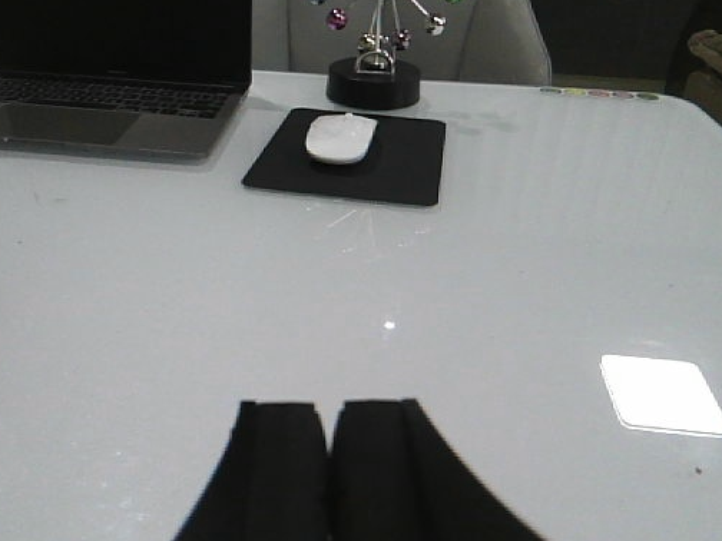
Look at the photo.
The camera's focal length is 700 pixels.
Euclidean distance the surface at (394, 294) to the surface at (674, 335) (centimetres):
17
the surface at (430, 138) distance from the surface at (709, 138) (centimetres):
29
estimated depth of the surface at (335, 488) (centimetres):
9
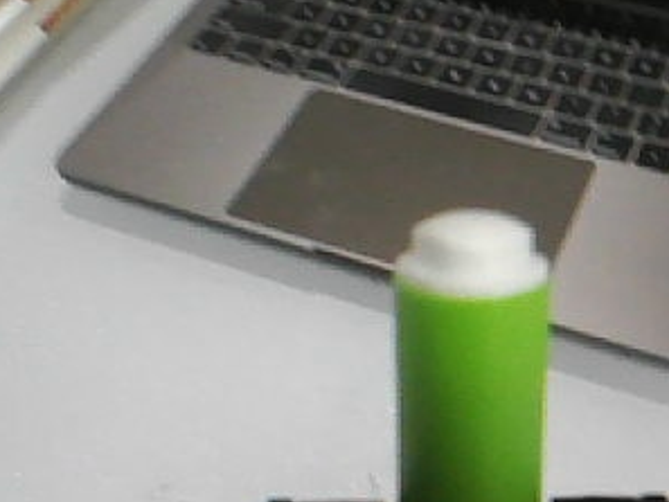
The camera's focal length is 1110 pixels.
Euclidean distance the surface at (413, 133) to the surface at (402, 293) (centimetres):
40
the surface at (118, 410) distance from the surface at (537, 424) (centimetres):
34
estimated depth of the surface at (264, 476) (centimetres):
39
